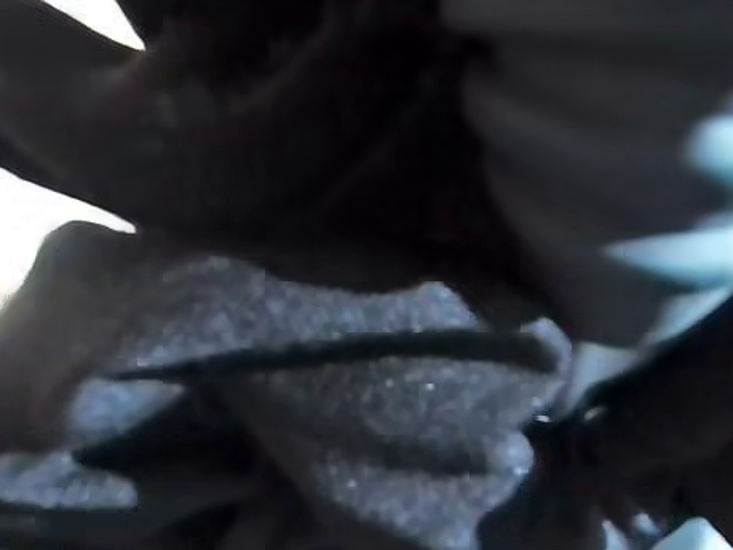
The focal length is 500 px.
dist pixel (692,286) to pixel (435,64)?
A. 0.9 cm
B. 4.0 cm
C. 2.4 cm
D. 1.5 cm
B
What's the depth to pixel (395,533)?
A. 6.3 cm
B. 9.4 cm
A
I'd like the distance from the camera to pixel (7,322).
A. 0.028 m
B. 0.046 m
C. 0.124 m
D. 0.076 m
D
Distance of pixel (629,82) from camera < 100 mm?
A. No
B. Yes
B
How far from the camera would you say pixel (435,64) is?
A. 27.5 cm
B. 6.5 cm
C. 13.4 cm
B
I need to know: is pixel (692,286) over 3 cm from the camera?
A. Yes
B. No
A
